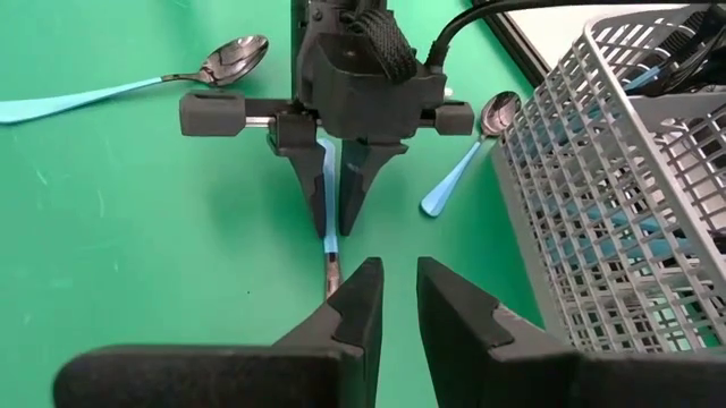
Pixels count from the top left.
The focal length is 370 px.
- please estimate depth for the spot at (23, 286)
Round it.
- The camera is 21 centimetres from the spot at (23, 286).
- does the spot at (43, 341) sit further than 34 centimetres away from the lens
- no
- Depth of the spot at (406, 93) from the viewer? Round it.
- That's 19 centimetres.
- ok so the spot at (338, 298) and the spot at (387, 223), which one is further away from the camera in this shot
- The spot at (387, 223) is deeper.
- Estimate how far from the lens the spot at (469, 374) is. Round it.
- About 7 centimetres.
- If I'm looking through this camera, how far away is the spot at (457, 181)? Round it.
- 32 centimetres or so.
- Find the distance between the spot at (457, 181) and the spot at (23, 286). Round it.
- About 31 centimetres, straight-line.
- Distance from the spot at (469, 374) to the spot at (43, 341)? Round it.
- ~24 centimetres
